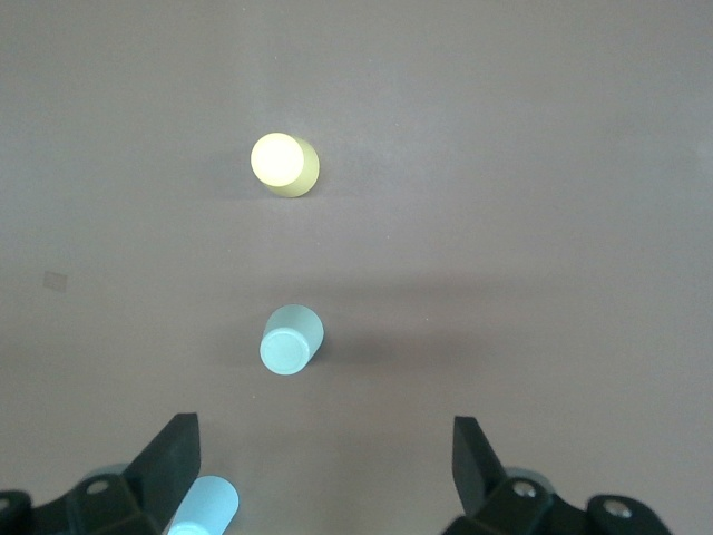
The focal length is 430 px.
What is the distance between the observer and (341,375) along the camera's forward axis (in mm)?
578

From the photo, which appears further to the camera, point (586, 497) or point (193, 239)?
point (586, 497)

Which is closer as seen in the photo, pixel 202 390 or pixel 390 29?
pixel 390 29

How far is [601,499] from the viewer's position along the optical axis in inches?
3.87

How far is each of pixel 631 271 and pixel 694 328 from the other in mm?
118

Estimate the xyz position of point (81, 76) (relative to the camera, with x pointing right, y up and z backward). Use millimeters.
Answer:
(-343, 239, -528)

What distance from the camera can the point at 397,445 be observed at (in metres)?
0.591

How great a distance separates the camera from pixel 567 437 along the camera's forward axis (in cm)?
58.6

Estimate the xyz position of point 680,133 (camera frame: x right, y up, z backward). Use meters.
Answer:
(0.398, 0.169, -0.530)

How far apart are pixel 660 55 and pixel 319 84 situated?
1.363ft

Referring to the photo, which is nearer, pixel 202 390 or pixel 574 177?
pixel 574 177

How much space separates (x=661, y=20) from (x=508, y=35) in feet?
0.597

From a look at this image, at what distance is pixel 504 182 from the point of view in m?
0.541

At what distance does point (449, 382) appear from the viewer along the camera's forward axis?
0.577 meters

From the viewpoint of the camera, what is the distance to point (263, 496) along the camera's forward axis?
605 mm

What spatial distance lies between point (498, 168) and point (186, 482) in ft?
1.642

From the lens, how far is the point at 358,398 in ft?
1.910

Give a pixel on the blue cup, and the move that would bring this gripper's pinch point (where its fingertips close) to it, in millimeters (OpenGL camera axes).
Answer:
[206, 508], offset (-186, -249, -387)
